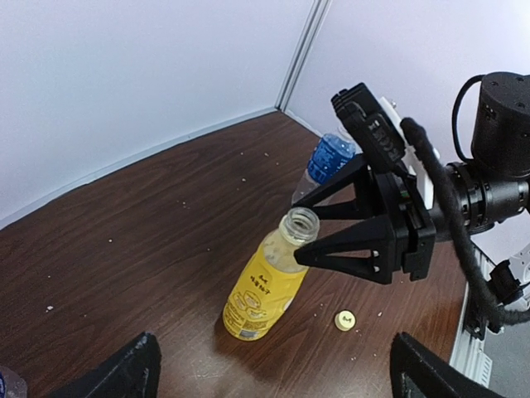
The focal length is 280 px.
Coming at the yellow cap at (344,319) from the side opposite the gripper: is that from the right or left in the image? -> Right.
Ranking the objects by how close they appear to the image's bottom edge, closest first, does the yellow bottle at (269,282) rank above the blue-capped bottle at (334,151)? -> Yes.
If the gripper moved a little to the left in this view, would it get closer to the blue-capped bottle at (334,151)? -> No.
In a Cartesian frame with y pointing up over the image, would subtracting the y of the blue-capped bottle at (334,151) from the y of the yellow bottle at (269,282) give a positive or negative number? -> Negative.
